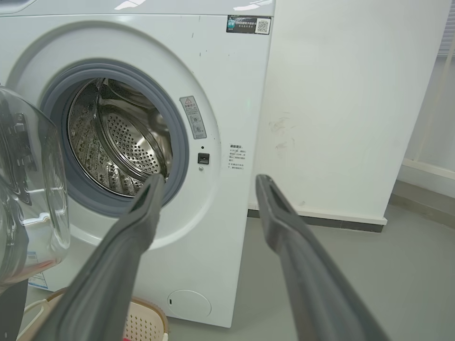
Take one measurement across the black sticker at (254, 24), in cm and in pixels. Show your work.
Actual size ≈ 6.9 cm
Edge pixels: (226, 23), (270, 25)
Size in pixels = √((270 - 226)² + (25 - 23)²) = 44 px
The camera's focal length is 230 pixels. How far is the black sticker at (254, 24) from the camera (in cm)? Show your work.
Distance = focal length × actual size / size in pixels = 230 × 6.9 / 44 = 36.1 cm
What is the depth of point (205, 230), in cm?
50.7
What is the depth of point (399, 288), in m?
0.78
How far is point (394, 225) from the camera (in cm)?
114.0
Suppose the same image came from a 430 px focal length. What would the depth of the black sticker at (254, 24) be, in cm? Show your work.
Distance = focal length × actual size / size in pixels = 430 × 6.9 / 44 = 67.4 cm
